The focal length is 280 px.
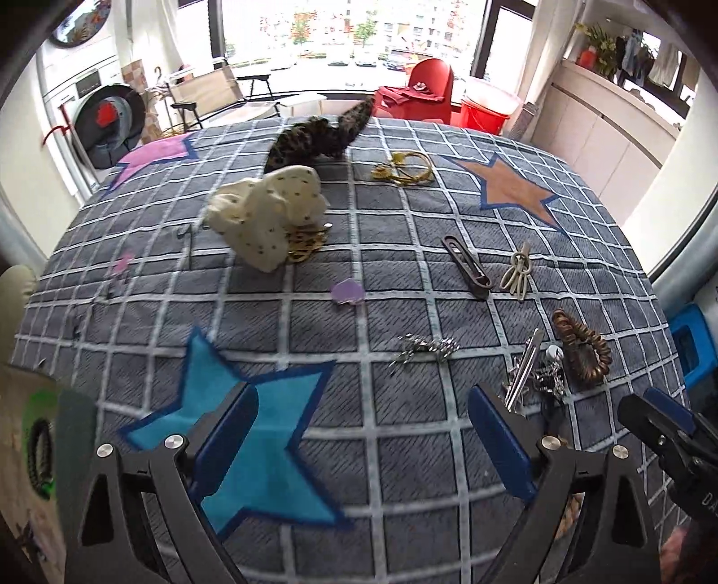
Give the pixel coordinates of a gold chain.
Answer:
[308, 243]

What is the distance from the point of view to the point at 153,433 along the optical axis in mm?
109

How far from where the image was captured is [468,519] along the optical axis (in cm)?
10.0

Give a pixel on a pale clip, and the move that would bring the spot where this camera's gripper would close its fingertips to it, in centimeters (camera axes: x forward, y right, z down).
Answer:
(518, 272), offset (5.1, 11.6, -6.1)

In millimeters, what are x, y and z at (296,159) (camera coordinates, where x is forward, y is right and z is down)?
(211, -56, -128)

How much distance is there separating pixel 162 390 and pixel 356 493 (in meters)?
0.119

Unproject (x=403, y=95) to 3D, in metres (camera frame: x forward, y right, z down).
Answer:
(1.097, 0.210, -1.070)

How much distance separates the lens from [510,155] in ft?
1.008

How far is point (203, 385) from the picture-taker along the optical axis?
12.9 centimetres

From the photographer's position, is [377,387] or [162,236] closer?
[377,387]

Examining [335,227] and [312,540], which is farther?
[335,227]

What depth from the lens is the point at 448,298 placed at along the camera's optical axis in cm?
16.8

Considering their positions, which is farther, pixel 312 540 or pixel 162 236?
pixel 162 236

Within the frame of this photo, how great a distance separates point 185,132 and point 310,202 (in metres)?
1.433

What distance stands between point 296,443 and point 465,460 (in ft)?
0.276

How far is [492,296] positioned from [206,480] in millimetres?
183

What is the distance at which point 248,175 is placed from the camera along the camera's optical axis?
23.1 centimetres

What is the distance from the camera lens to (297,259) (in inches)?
6.89

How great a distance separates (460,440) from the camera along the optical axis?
12.3cm
